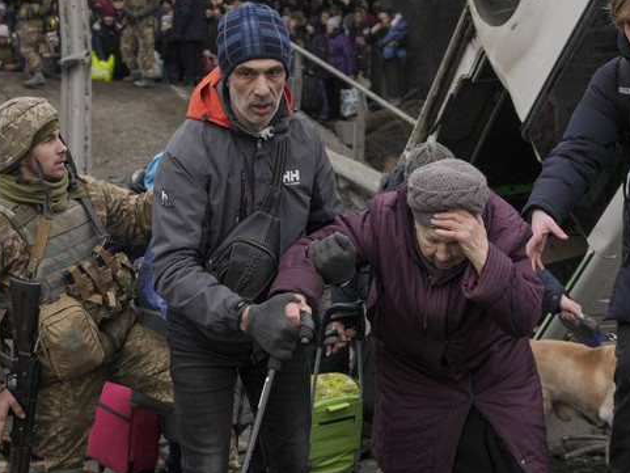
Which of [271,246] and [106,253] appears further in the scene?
[106,253]

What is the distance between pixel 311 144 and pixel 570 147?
36.1 inches

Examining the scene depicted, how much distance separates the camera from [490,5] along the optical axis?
7948 mm

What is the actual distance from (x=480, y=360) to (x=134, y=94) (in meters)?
13.6

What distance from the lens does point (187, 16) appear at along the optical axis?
18.0m

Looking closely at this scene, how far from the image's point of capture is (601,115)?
185 inches

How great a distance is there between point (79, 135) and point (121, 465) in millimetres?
3372

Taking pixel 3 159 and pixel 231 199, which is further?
pixel 3 159

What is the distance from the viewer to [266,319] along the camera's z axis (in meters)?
4.03

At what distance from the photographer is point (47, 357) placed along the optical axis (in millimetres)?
5242

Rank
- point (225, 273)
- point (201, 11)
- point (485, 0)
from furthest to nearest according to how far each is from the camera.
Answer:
1. point (201, 11)
2. point (485, 0)
3. point (225, 273)

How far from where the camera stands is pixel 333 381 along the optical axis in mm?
6268

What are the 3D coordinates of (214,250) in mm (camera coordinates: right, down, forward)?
(-331, 47, 4386)

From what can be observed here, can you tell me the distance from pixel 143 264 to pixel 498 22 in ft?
9.88

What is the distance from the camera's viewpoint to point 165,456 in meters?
7.11

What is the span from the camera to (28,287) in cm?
517

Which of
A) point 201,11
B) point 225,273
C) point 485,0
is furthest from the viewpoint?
point 201,11

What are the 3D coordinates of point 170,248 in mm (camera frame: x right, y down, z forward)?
(-463, 38, 4290)

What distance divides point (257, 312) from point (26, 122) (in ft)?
5.41

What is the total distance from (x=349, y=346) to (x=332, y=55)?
12.5 m

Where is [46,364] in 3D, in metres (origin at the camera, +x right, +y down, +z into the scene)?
(-1.07, 0.51, 5.29)

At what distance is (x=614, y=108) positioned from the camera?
470cm

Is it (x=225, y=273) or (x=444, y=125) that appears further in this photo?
(x=444, y=125)
